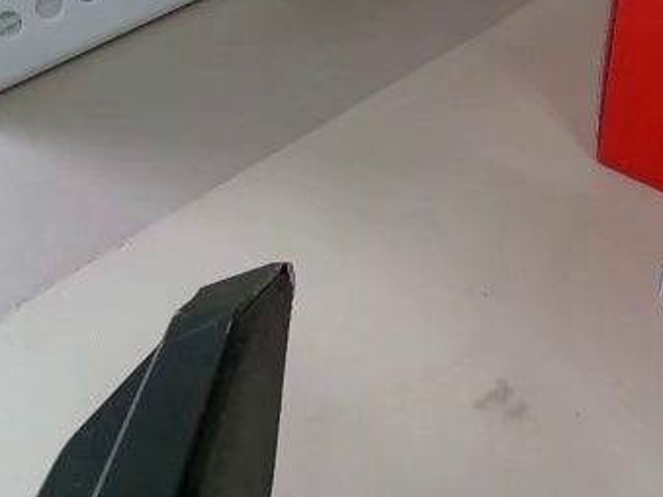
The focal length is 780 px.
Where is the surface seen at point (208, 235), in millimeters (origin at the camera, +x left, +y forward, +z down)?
(31, 202, -3)

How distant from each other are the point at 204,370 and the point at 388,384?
0.097 metres

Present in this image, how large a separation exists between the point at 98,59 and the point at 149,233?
0.097 m

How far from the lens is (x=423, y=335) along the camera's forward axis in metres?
0.173

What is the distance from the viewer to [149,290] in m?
0.192

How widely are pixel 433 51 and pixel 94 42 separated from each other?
0.118m

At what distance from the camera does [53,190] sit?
22.4 centimetres

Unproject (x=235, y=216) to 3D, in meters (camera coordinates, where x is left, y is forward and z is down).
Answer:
(0.025, 0.206, -0.008)

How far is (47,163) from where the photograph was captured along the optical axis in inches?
9.22

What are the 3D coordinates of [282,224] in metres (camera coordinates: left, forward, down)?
(0.012, 0.202, -0.006)

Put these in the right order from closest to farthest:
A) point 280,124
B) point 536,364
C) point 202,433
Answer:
point 202,433, point 536,364, point 280,124

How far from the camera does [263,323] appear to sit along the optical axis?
0.085 metres

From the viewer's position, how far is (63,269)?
20.1 cm

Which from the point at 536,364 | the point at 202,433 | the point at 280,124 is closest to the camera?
the point at 202,433

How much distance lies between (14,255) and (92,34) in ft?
0.333

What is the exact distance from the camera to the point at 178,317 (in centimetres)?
8.3

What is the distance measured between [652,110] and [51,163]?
168 mm

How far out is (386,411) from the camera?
0.526ft

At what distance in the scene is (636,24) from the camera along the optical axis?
174 millimetres

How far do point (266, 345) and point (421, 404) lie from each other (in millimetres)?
82

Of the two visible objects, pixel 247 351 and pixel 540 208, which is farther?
pixel 540 208

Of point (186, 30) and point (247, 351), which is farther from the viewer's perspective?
point (186, 30)

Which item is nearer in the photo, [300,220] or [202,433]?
[202,433]
